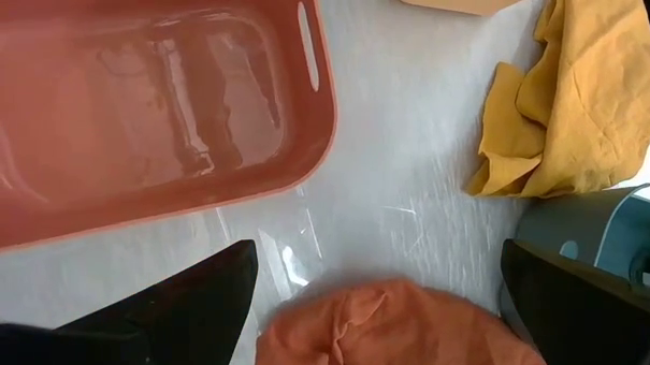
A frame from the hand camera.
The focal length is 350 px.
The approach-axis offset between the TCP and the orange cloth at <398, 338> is 166 mm.
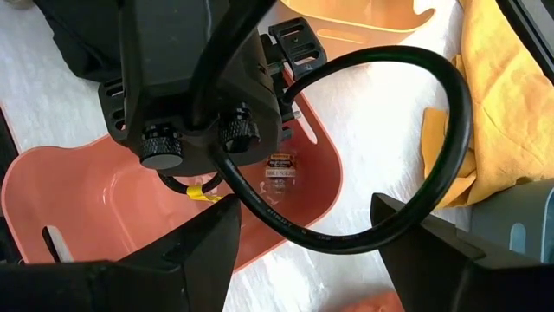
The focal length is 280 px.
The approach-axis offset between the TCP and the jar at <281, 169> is 235 mm.
